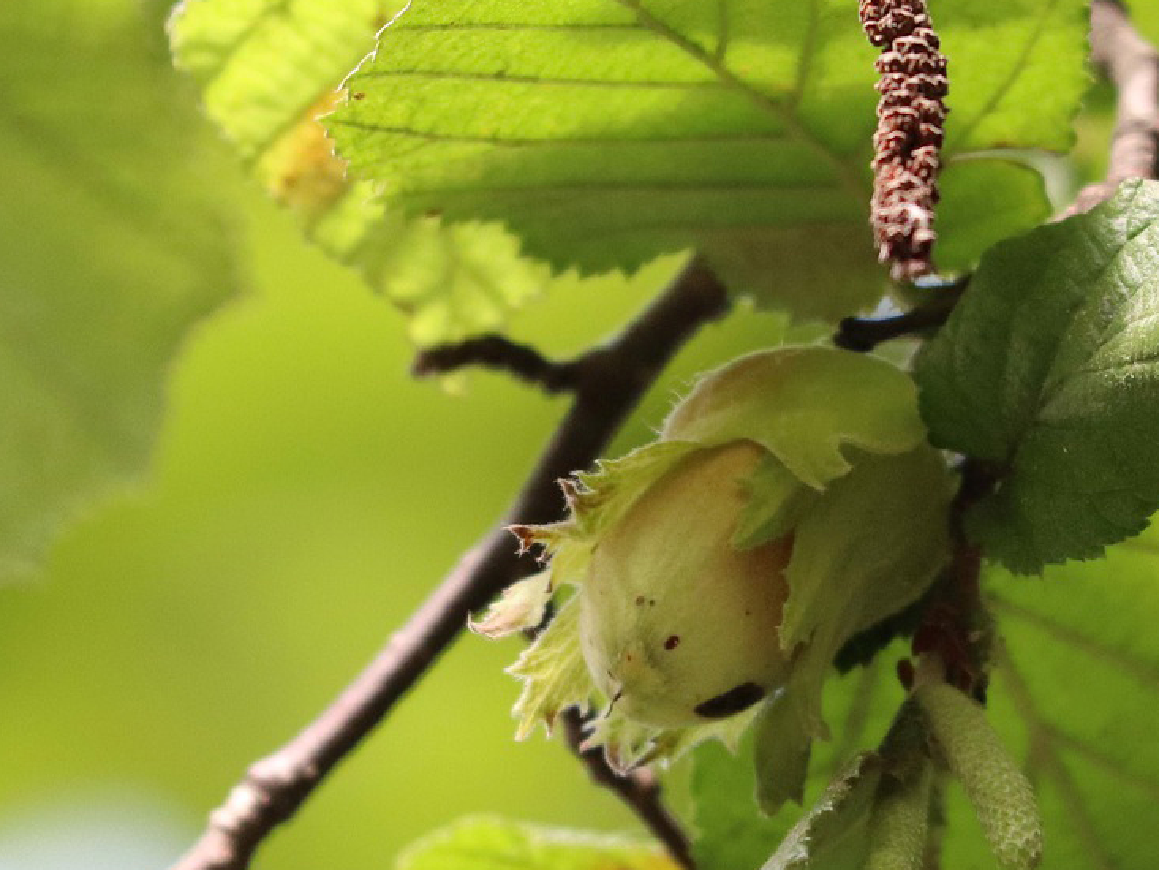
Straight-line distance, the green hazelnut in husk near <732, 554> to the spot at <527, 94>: 0.03 m.
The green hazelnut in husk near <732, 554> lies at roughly 0.18 m from the camera.
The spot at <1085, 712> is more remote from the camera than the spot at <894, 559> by 0.04 m.
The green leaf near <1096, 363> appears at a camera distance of 0.17 m.
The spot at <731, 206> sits 0.20 m from the camera.
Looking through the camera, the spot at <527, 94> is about 0.19 m away.
